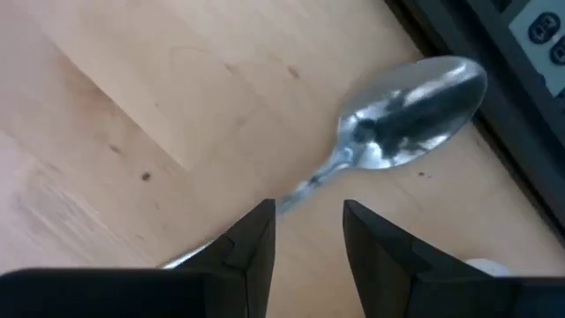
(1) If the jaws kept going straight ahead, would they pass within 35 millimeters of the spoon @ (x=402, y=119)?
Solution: No.
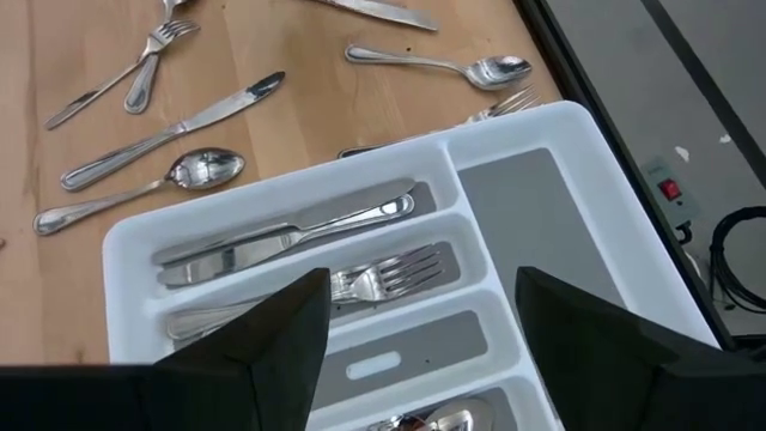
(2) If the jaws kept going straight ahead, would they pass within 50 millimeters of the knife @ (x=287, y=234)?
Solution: No.
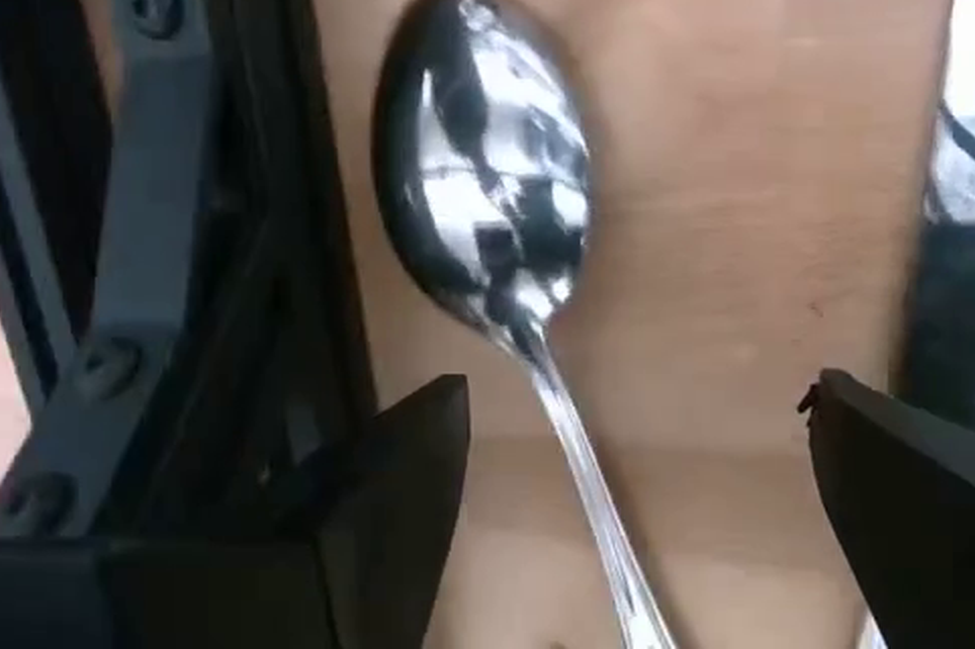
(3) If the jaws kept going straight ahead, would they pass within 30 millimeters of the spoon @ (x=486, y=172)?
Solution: No.
